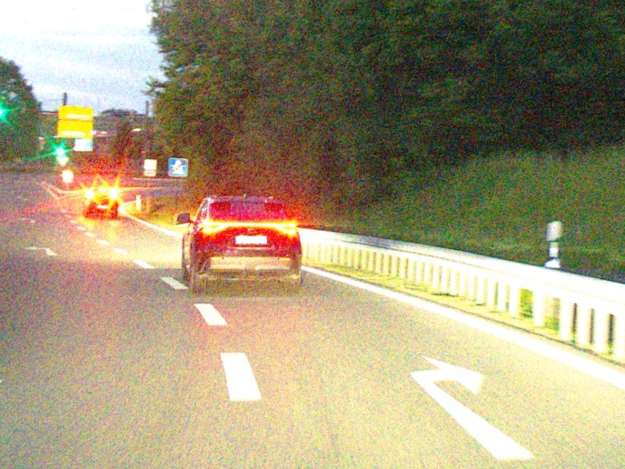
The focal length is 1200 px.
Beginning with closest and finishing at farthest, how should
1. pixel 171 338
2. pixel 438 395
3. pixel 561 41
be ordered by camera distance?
pixel 438 395
pixel 171 338
pixel 561 41

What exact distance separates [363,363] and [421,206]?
64.9 feet

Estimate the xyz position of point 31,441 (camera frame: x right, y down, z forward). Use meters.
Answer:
(-1.84, 1.30, 8.22)

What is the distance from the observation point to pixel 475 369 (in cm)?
1155

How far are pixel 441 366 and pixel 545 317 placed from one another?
510 cm

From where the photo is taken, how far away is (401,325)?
15.6m

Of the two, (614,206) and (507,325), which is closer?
(507,325)

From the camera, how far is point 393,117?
3517cm

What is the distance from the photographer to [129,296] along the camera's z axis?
20338 millimetres

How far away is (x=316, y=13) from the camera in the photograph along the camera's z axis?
38.7 meters

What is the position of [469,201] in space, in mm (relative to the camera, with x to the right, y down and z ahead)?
(3734, -737, 28392)

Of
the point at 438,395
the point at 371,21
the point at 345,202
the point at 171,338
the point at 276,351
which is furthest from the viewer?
the point at 345,202

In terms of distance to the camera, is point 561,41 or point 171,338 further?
point 561,41

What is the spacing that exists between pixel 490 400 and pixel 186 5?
57.3 metres

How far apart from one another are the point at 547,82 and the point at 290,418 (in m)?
27.7

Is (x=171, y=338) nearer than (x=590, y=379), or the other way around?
(x=590, y=379)

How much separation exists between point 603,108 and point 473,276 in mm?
17901

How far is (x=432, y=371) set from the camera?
11.3m

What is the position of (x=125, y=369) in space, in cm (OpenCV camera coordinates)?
(-178, 123, 1183)

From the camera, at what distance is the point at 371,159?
36.0m

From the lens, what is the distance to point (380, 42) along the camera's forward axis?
35.5 meters

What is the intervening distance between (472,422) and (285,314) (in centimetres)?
891

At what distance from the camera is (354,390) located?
10227mm
